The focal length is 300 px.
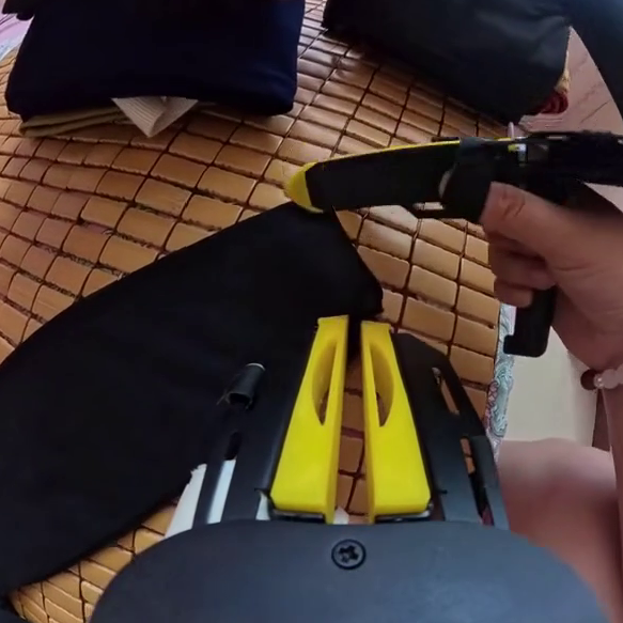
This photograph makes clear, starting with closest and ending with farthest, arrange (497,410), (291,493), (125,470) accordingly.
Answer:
1. (291,493)
2. (125,470)
3. (497,410)

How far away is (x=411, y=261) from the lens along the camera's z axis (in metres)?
0.243

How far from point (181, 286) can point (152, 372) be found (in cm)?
6.2

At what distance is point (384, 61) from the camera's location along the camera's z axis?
0.308 m

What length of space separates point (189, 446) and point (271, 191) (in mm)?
202

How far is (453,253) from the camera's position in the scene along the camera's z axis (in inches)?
9.83

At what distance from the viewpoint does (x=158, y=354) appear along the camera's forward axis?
7.67 inches

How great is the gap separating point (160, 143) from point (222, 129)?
0.196 feet

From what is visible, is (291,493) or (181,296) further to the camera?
(181,296)

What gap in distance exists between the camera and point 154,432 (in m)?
0.182

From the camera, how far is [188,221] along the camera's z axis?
226 millimetres

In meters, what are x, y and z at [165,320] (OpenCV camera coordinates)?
(-0.103, 0.005, 0.201)

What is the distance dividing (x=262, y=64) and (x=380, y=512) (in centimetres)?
29.3

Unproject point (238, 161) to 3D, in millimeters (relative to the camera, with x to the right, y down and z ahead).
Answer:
(-67, -130, 244)

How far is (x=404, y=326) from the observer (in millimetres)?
227

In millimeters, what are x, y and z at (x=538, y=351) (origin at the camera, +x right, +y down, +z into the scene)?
(141, 25, 152)

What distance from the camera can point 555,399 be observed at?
36.77 inches

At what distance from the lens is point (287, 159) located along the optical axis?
0.252m

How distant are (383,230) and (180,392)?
0.661 feet

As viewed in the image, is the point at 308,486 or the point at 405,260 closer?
the point at 308,486

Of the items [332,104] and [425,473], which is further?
[332,104]

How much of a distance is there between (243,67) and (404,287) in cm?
22.8

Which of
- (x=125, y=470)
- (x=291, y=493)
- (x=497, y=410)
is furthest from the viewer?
(x=497, y=410)
